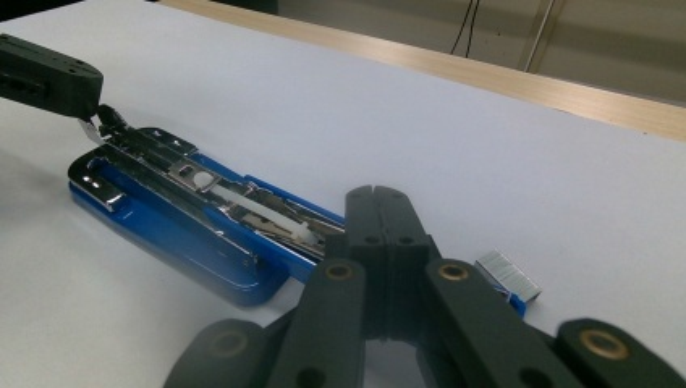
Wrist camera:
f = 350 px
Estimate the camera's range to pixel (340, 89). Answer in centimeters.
Around 26.8 centimeters.
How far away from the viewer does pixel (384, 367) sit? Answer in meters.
That's 0.122 meters.
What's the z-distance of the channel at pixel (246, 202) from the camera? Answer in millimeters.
About 137 millimeters.
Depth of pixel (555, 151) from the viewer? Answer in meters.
Roughly 0.212 meters.
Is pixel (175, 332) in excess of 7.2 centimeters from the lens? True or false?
True
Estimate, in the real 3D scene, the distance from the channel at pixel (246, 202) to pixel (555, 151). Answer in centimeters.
Just about 18.5 centimeters.
